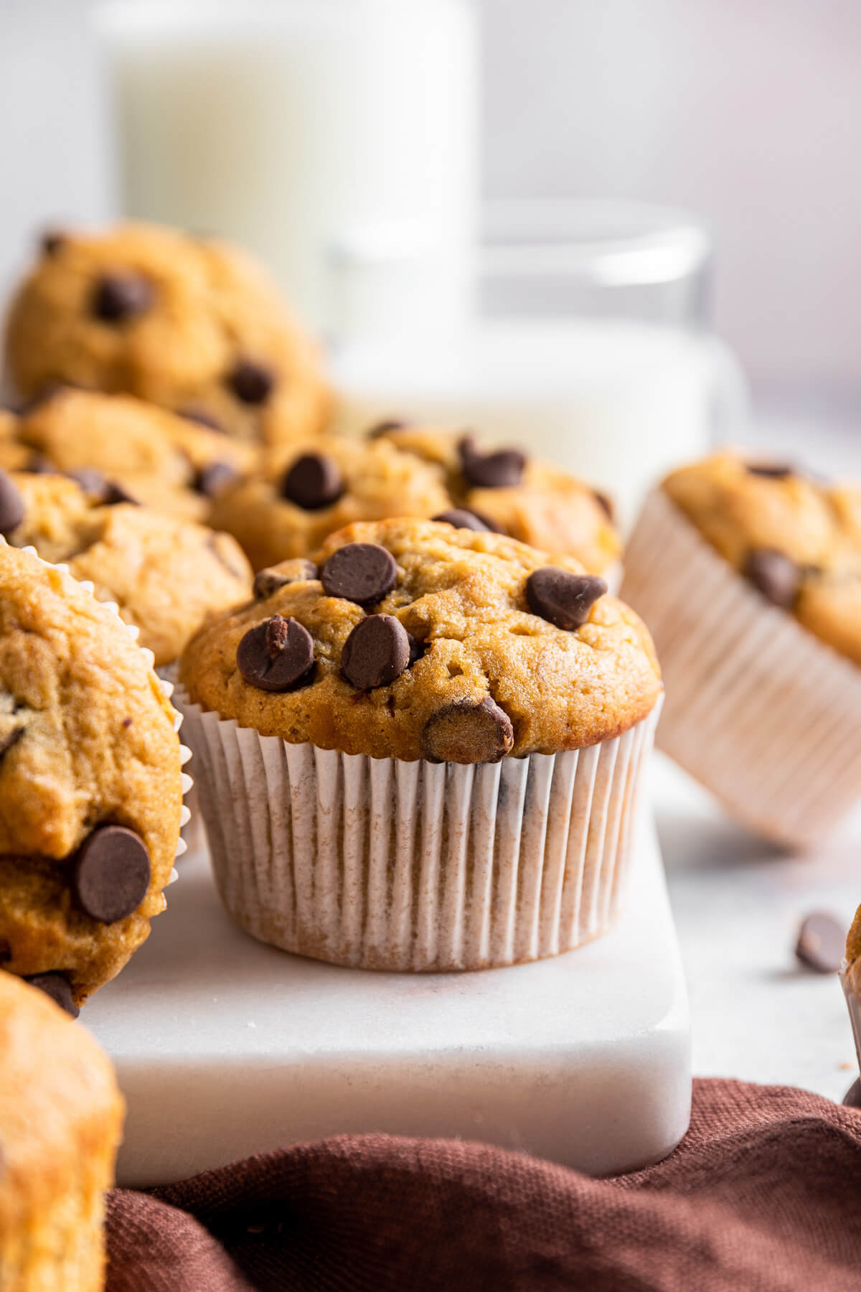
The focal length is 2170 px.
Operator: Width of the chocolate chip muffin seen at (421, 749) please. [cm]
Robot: 6.6 cm.
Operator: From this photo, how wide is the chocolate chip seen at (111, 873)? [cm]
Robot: 1.0 cm.
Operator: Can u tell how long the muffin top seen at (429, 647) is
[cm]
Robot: 6.6 cm.
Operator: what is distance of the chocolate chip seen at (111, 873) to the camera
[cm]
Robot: 27.8 cm.
